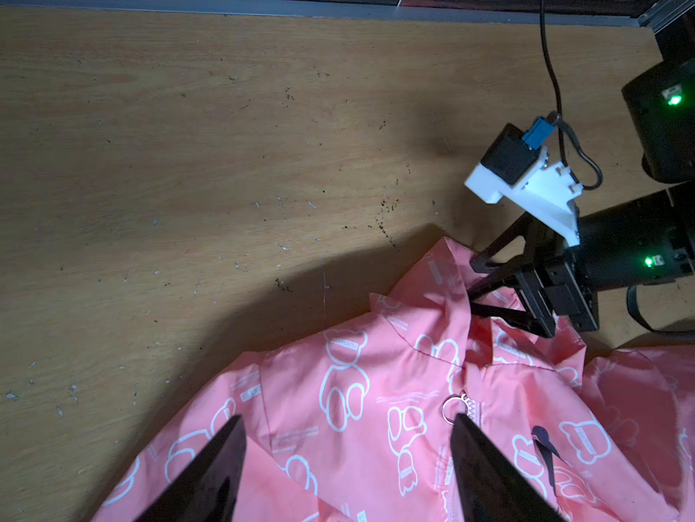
- What's the spatial distance between the surface at (481, 116) and the surface at (111, 198), in inches? Just the number.
= 16.9
- What's the spatial distance between the surface at (392, 356) and the surface at (345, 427), in inches? Just the number.
= 2.3
- What's the spatial distance between the surface at (8, 168) and the surface at (8, 242), in inches? Just the number.
= 2.3
- Compute the depth of the surface at (97, 388) in camera coordinates. Give it in inches. Just the number.
= 8.6
- Which of these is closer to the viewer: the surface at (481, 116) or the surface at (111, 198)?
= surface at (111, 198)
- distance camera the surface at (345, 427)
Give it in inches. Just the number.
= 8.3
- What depth does the camera see the surface at (392, 356) at, in inches? Just the number.
= 9.0
